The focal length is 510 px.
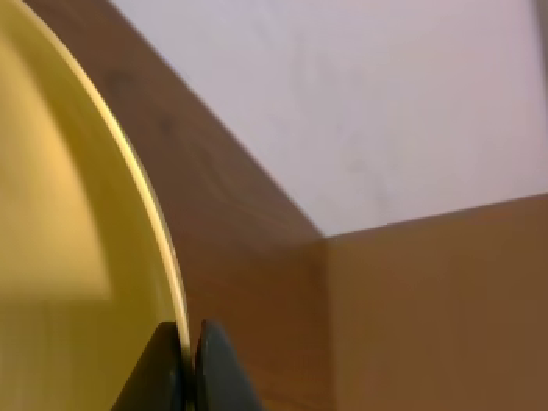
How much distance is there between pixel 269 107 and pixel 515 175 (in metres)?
0.388

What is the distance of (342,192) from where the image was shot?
813 mm

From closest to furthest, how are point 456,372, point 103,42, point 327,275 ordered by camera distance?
point 103,42, point 456,372, point 327,275

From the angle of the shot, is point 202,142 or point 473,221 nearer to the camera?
point 202,142

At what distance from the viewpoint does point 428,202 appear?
84.3cm

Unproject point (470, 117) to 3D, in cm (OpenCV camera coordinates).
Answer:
(24.1, -11.1, 67.9)

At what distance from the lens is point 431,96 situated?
2.093ft

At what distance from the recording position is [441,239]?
851 mm

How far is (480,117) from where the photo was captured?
0.680 m

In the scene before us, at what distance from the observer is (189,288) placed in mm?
520

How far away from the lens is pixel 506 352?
0.741 m

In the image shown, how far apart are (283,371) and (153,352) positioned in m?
0.619

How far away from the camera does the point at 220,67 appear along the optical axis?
575 millimetres

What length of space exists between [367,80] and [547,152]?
0.982 ft

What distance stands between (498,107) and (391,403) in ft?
1.398

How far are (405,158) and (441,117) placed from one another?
0.281 ft

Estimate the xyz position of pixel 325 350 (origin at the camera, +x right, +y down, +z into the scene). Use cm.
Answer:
(7.5, 22.3, 81.8)

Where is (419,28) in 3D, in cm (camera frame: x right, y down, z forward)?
(14.8, -18.4, 55.0)

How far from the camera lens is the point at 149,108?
0.531 meters

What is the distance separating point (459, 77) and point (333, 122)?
151 millimetres

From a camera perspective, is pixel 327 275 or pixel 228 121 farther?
pixel 327 275

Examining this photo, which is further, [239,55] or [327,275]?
[327,275]

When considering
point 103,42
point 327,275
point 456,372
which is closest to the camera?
point 103,42
